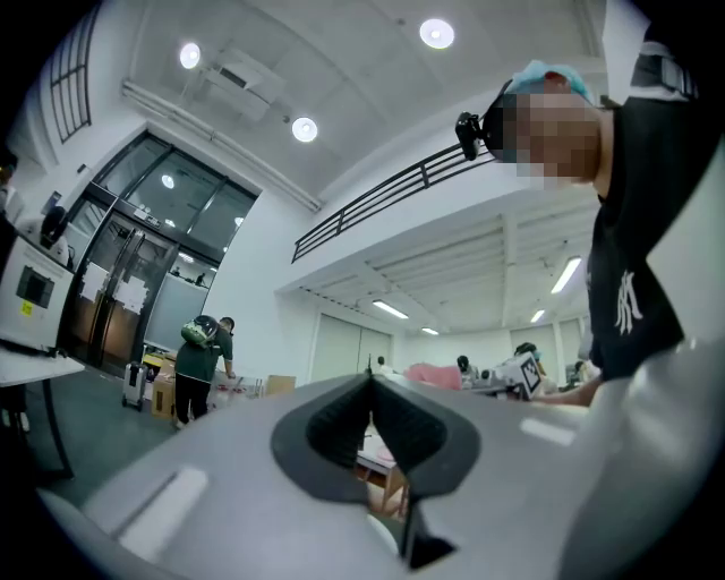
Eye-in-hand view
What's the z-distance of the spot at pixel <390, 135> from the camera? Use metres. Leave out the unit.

3.12

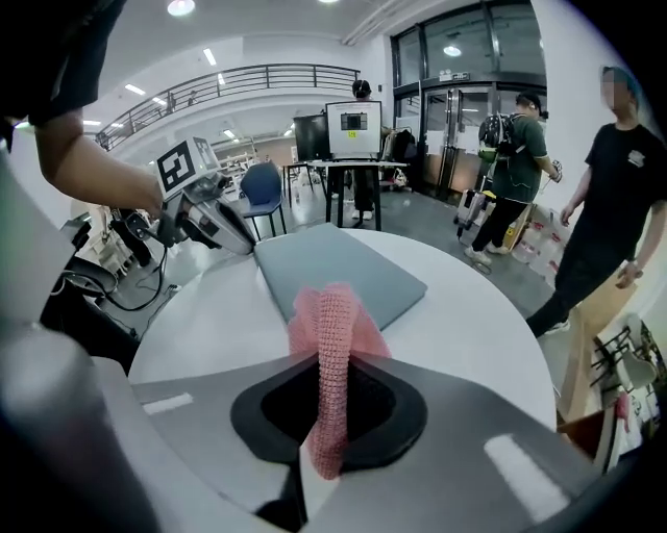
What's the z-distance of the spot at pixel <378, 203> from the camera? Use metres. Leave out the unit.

1.41

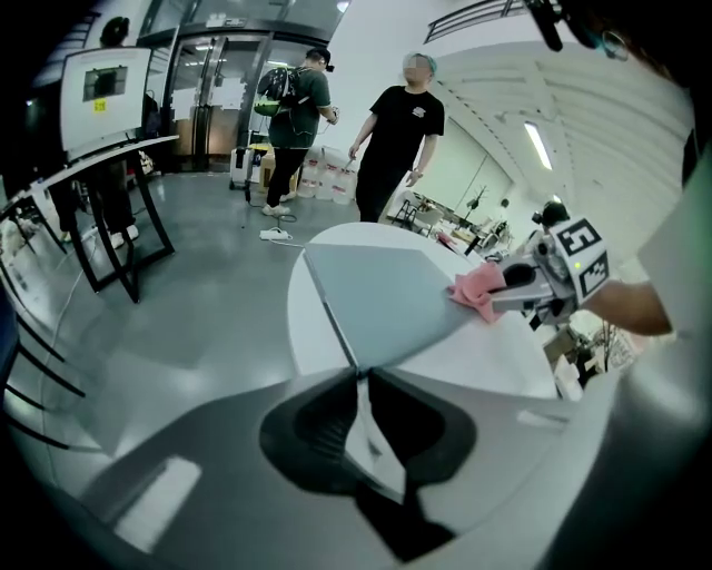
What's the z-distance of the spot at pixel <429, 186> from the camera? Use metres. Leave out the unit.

3.63

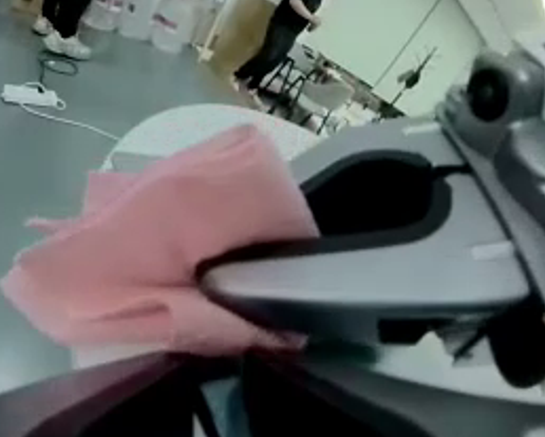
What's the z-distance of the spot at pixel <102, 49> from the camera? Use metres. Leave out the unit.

1.79

